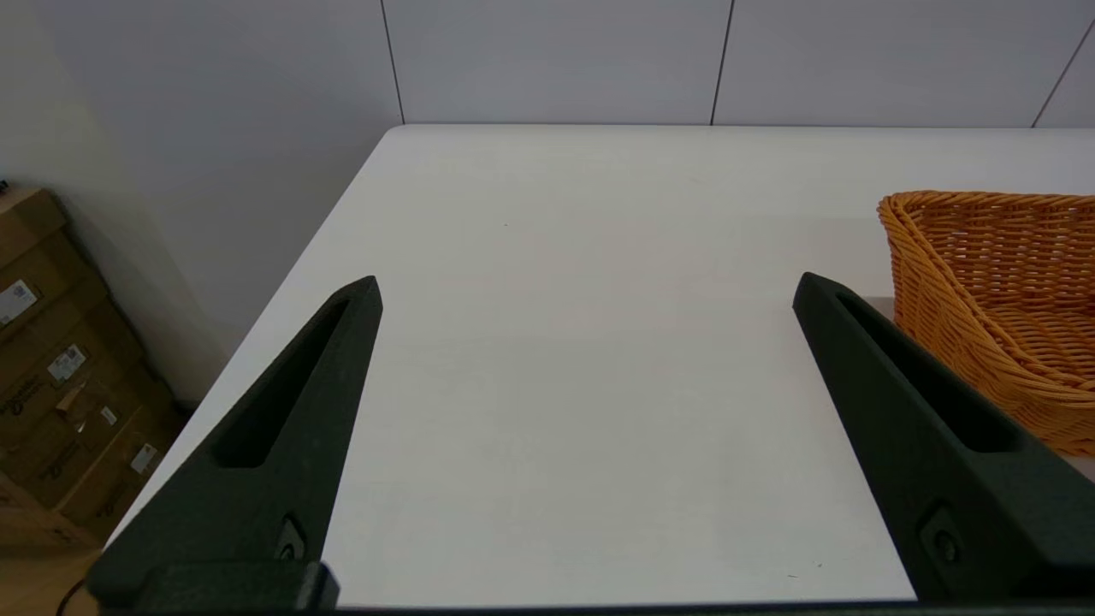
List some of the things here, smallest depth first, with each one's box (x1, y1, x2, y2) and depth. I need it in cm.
brown wicker basket: [879, 192, 1095, 456]; 41.6 cm
brown cardboard box: [0, 187, 65, 268]; 82.1 cm
brown cardboard box: [0, 275, 107, 392]; 83.2 cm
brown cardboard box: [0, 230, 92, 343]; 84.9 cm
brown cardboard box: [0, 412, 94, 507]; 90.3 cm
brown cardboard box: [0, 508, 103, 548]; 97.0 cm
brown cardboard box: [0, 301, 142, 448]; 97.3 cm
brown cardboard box: [57, 362, 172, 456]; 97.9 cm
brown cardboard box: [59, 406, 181, 542]; 101.0 cm

